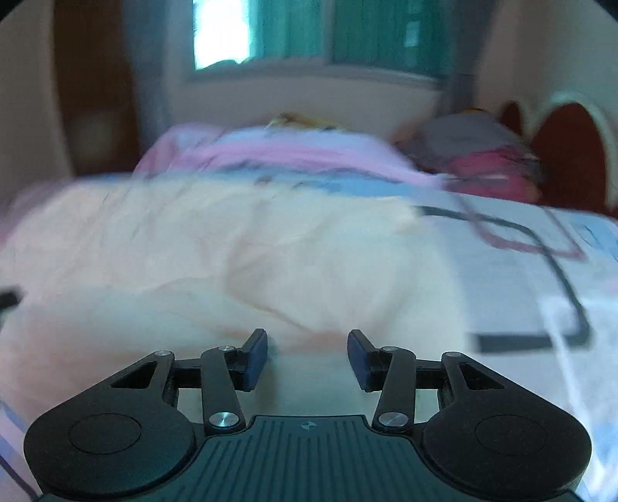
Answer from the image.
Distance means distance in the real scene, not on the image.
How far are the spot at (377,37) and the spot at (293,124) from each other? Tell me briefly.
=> Straight line: 2.7 feet.
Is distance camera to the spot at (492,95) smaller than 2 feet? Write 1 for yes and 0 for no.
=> 0
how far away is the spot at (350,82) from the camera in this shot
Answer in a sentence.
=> It's roughly 4.8 feet from the lens.
